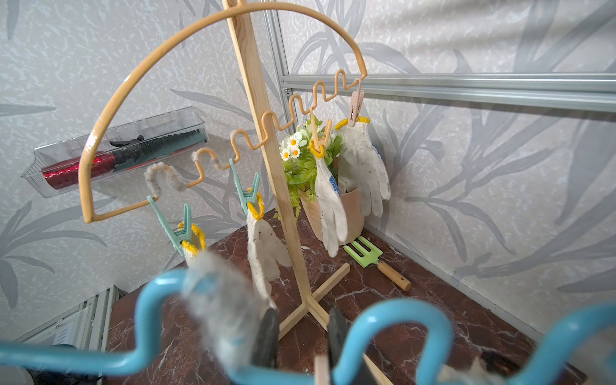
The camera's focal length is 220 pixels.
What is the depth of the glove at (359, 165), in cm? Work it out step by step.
True size ~ 19.2 cm
Edges: (350, 126), (370, 211)
Size in the image = sqrt((370 - 350)**2 + (211 - 126)**2) = 87 px
Distance = focal length * true size / size in the image = 220 * 19.2 / 87 = 48.6 cm
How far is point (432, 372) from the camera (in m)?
0.067
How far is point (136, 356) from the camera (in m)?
0.081
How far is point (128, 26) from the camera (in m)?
0.498
